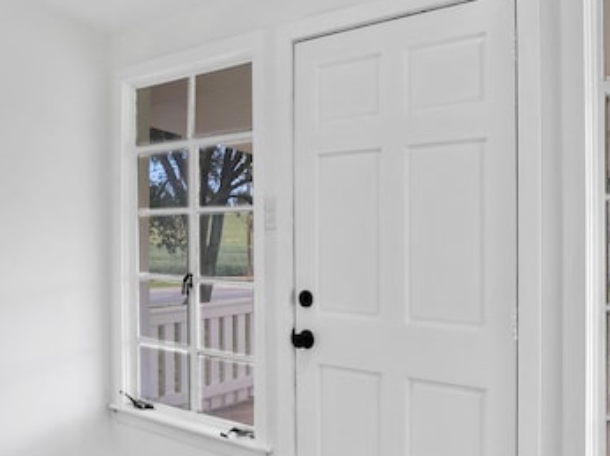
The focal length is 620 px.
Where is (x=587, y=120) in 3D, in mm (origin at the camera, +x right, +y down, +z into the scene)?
(823, -315, 1707)

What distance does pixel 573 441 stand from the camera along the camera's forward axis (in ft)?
5.62

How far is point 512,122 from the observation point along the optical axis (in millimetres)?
1864

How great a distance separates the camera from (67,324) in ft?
10.7

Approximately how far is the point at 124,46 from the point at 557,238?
245 cm

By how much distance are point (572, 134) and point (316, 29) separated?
110cm

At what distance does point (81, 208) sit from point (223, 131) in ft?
2.97

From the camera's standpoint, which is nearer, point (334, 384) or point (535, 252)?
point (535, 252)

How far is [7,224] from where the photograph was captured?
3.06 m

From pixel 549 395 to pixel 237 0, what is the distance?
203 cm

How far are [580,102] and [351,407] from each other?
4.39 feet

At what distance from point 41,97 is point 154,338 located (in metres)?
1.27

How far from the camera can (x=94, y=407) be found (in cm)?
334

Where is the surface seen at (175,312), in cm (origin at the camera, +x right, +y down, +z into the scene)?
(-61, 41, 315)

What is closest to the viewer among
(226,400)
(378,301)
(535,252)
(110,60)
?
(535,252)

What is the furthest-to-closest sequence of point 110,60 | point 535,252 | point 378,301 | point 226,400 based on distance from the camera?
1. point 110,60
2. point 226,400
3. point 378,301
4. point 535,252

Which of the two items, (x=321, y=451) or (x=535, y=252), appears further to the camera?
(x=321, y=451)

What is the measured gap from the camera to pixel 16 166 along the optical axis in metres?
3.09

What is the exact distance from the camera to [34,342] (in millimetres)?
3140

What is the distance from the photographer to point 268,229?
101 inches

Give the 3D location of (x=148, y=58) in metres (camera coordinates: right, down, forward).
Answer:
(-0.73, -0.81, 3.17)

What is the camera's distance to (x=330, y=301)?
2.36 metres
